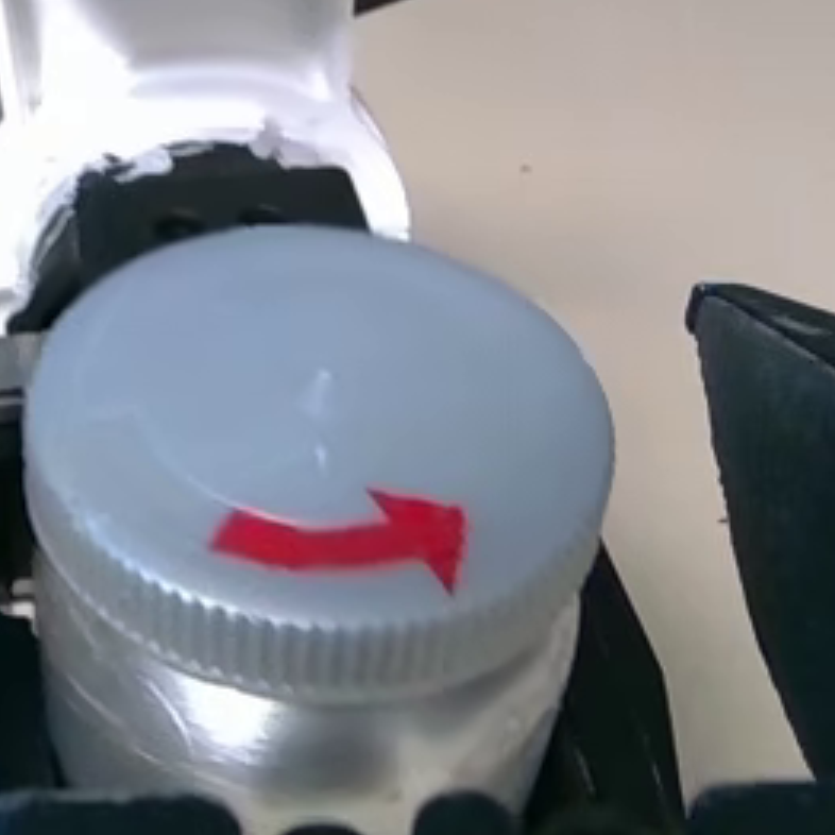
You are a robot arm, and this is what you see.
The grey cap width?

~2.0 inches.

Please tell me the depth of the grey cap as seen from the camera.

~4.3 inches.

